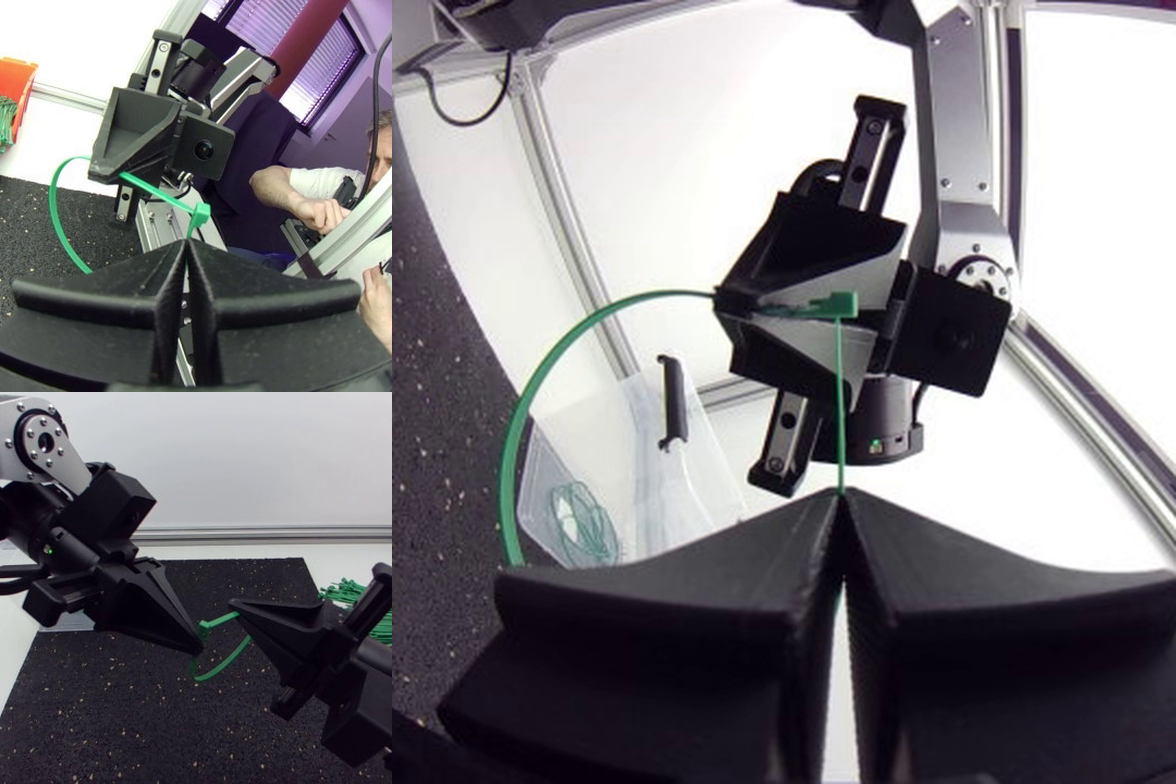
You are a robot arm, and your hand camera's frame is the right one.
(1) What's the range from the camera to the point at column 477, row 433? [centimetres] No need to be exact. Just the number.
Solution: 37
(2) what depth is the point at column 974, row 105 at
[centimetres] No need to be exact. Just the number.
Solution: 26
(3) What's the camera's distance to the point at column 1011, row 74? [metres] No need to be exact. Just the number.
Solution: 0.67
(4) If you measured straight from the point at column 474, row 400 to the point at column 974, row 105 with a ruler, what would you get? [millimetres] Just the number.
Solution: 451
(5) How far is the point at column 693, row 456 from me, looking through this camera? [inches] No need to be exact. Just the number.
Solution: 23
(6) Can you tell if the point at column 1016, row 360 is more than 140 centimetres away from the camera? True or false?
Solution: false
